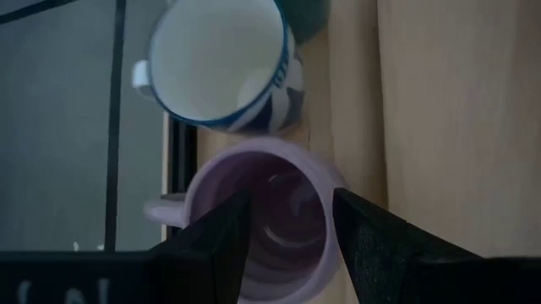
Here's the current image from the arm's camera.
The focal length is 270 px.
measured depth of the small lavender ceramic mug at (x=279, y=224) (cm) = 16.6
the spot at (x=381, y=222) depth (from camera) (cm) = 7.5
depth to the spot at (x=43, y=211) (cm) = 146.9
